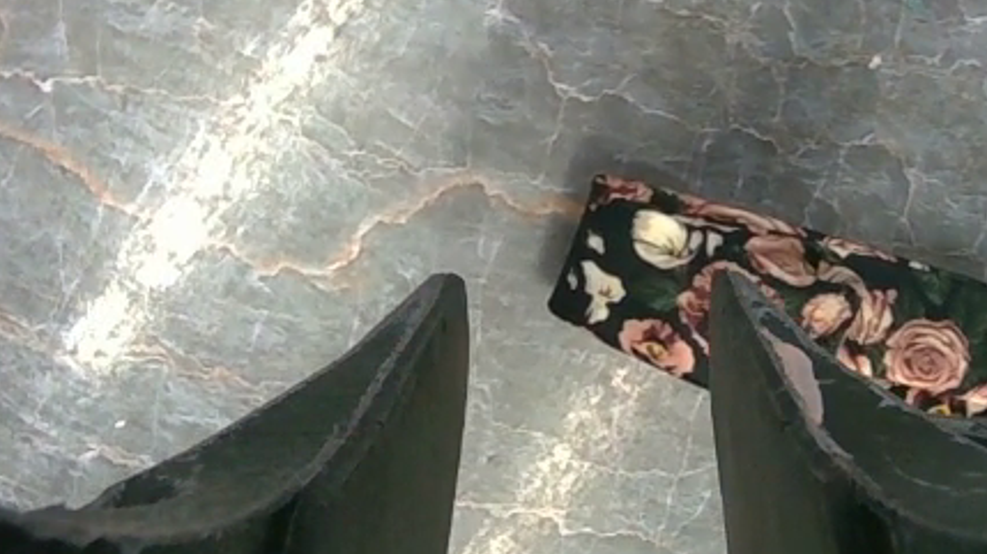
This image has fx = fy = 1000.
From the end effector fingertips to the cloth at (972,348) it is 15.4 centimeters.
